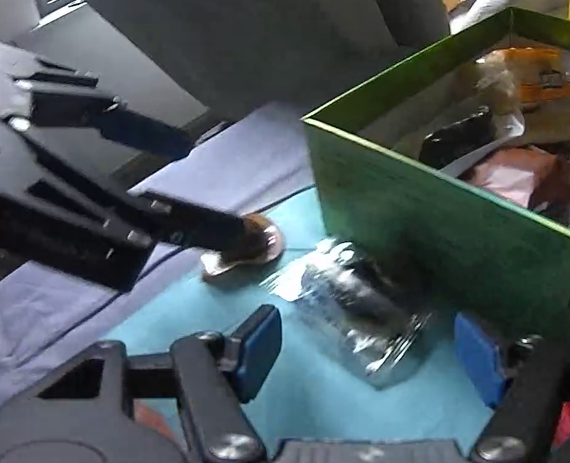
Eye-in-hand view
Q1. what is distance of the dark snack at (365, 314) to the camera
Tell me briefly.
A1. 7.7in or so.

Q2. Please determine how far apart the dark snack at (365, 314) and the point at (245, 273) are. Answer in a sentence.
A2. My estimate is 2.7in.

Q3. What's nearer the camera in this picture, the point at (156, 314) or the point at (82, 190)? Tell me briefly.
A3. Looks like the point at (82, 190).

